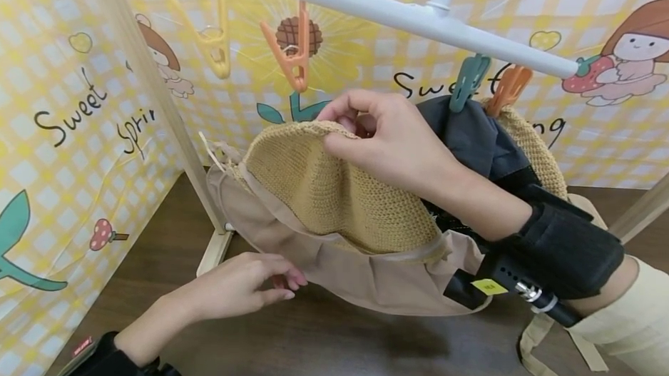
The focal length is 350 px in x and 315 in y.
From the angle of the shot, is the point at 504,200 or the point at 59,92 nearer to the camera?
the point at 504,200

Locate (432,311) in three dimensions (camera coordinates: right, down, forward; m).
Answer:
(0.108, 0.152, 0.387)

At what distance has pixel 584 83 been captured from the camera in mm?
489

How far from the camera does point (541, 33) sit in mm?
431

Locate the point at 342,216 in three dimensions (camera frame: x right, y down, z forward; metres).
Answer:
(0.008, 0.032, 0.358)

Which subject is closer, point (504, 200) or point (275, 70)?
point (504, 200)

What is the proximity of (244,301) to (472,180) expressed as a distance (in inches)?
9.27

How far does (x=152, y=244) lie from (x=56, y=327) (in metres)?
0.183

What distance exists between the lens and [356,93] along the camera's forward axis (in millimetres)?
259

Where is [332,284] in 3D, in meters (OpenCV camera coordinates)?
(-0.004, 0.134, 0.431)

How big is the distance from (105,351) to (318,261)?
23.4cm

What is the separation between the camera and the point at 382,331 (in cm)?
46.2

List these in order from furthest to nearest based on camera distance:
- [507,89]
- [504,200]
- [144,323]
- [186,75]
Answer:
1. [186,75]
2. [507,89]
3. [144,323]
4. [504,200]

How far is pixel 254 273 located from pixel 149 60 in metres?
0.264

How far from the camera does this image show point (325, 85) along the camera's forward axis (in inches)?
19.68

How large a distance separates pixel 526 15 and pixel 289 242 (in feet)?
1.307

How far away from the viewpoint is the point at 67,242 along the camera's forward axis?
41.3 centimetres

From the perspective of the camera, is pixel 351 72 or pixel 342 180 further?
pixel 351 72

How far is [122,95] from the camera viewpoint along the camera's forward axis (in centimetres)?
54.9

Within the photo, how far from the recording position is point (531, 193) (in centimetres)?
25.8

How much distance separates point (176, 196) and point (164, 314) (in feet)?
1.390

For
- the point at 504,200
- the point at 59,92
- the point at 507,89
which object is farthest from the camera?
the point at 59,92

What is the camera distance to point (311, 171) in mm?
309
